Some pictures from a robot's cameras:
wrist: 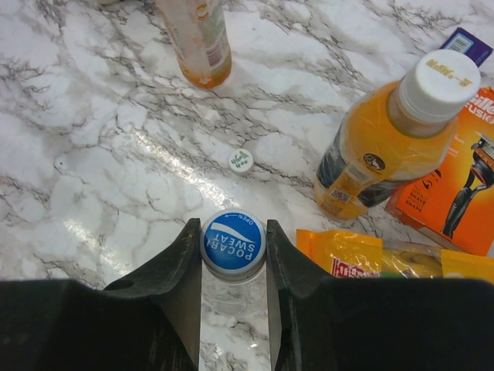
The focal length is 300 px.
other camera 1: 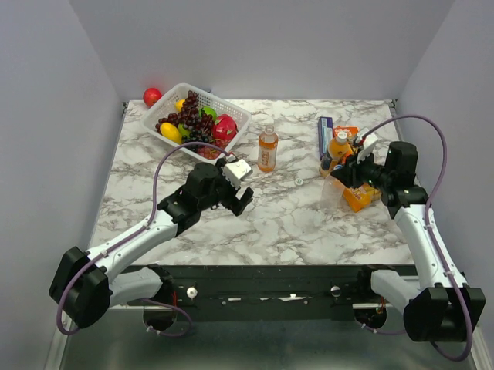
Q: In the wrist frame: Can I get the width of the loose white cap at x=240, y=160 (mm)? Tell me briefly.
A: roughly 29 millimetres
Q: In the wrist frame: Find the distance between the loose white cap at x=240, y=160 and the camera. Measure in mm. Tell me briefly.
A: That's 350 millimetres.
